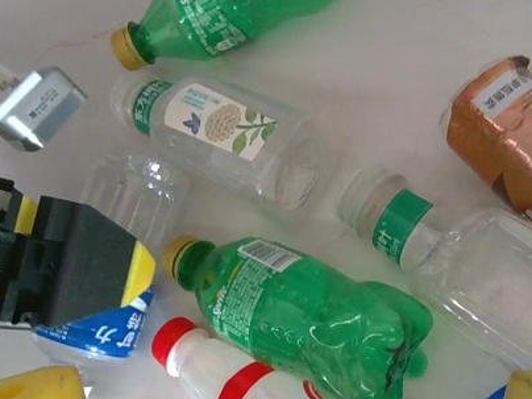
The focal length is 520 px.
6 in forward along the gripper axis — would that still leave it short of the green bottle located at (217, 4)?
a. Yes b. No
a. Yes

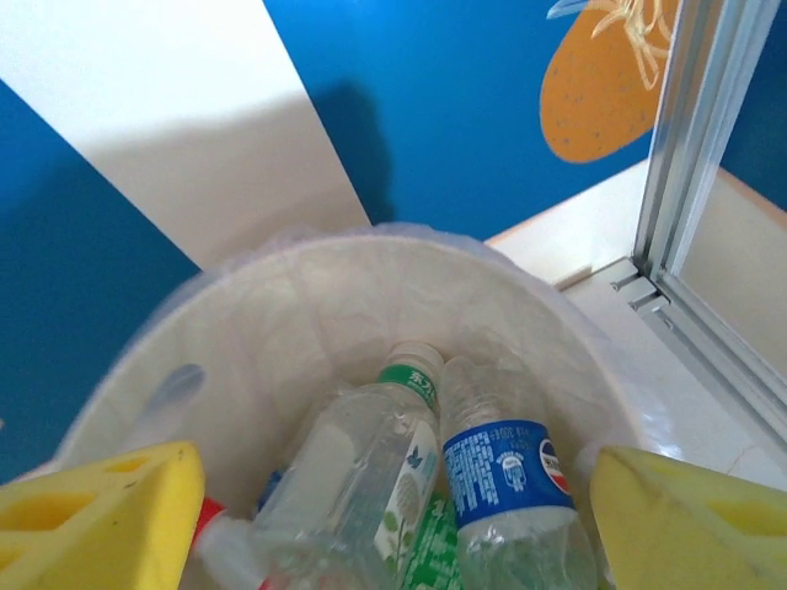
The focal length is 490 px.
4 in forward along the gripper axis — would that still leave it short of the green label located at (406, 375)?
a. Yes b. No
a. Yes

